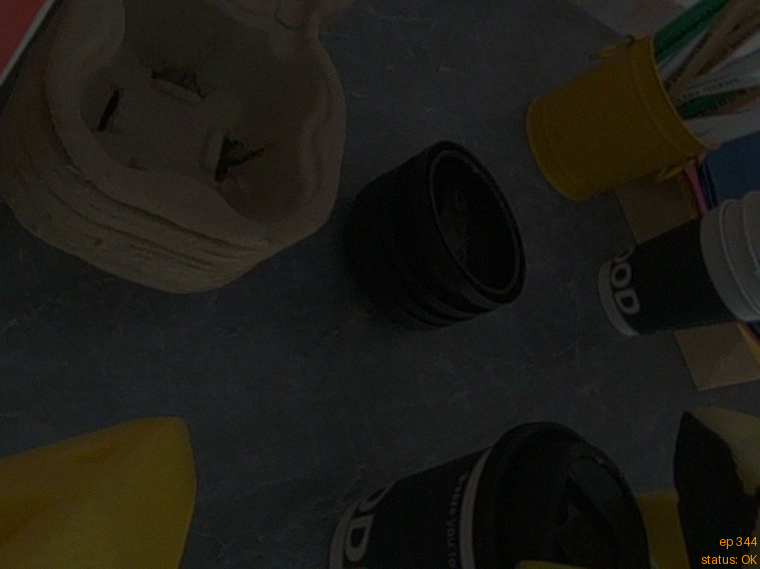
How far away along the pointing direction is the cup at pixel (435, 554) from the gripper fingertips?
Roughly 10.5cm.

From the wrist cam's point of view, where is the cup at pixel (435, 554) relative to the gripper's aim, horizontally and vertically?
Right 0.1cm, then down 16.1cm.

